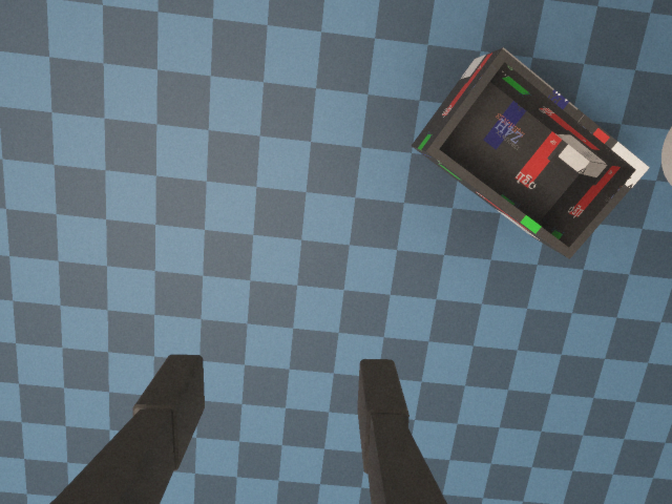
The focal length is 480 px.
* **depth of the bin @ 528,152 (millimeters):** 447
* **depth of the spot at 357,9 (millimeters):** 416
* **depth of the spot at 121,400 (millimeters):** 516
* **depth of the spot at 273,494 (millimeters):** 550
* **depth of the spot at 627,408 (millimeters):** 525
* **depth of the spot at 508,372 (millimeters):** 511
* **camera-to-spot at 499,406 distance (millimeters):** 522
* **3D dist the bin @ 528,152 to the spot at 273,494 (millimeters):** 455
